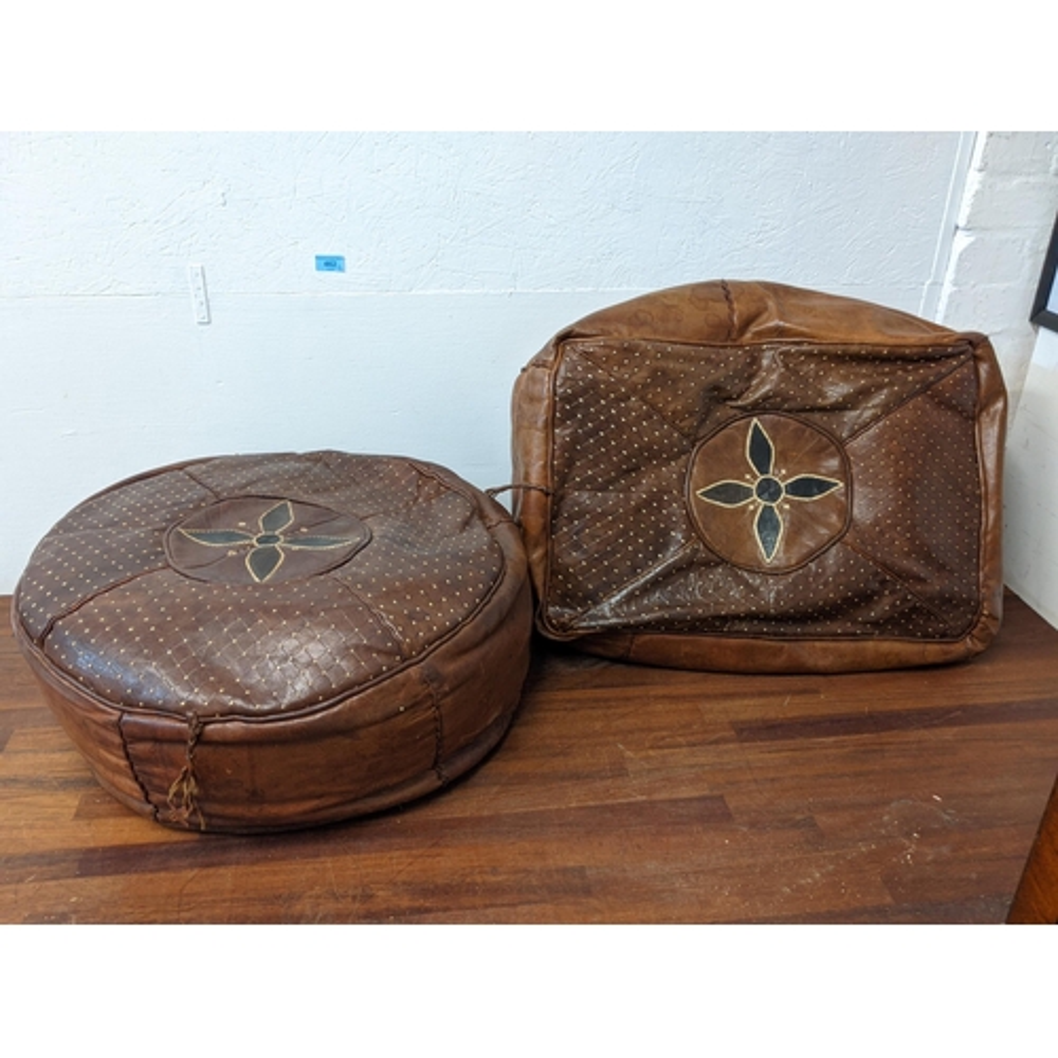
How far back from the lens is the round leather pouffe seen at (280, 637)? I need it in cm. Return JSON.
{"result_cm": 141.8}
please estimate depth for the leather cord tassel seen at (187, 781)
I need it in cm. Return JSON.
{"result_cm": 139.9}
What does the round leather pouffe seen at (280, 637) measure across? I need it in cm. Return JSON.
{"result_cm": 51.3}
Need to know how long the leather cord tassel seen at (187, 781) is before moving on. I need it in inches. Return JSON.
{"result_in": 4.3}
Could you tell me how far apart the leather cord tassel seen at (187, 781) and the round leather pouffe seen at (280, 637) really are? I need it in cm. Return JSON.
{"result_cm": 16.4}
